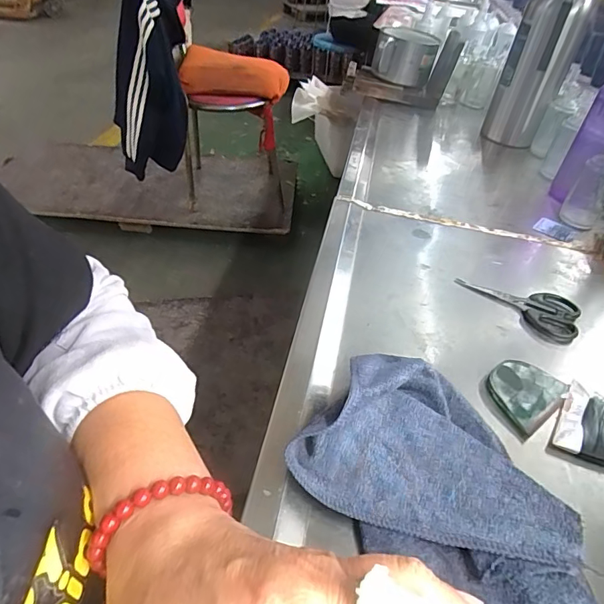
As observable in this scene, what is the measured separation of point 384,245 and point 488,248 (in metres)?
0.146

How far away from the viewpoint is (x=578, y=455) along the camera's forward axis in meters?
0.385

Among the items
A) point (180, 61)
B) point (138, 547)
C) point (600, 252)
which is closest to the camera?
point (138, 547)

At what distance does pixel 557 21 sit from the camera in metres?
0.783

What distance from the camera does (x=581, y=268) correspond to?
609 millimetres

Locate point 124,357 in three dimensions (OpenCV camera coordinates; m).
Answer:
(-0.103, 0.032, 0.269)

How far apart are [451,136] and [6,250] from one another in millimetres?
900

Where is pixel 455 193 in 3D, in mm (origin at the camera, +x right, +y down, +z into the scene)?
(247, -176, 732)

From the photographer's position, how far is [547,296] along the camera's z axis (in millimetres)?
538

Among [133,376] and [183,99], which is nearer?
[133,376]

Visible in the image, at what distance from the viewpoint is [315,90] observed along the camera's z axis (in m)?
2.024

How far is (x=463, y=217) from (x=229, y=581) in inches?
24.42

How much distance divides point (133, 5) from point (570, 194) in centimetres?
120.6

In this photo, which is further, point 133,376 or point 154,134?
point 154,134

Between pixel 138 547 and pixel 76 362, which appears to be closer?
pixel 138 547

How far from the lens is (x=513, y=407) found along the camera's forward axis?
40.8 centimetres

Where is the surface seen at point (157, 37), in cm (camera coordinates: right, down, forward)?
(-42.2, -77.6, 130.6)

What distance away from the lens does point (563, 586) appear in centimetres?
26.4

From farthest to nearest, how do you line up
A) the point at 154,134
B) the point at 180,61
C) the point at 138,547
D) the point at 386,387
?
the point at 180,61 → the point at 154,134 → the point at 386,387 → the point at 138,547

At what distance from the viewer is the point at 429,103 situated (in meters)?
0.992

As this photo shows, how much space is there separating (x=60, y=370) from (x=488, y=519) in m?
0.272

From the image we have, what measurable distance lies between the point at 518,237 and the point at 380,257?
8.64 inches

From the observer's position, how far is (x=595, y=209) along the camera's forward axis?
2.281ft
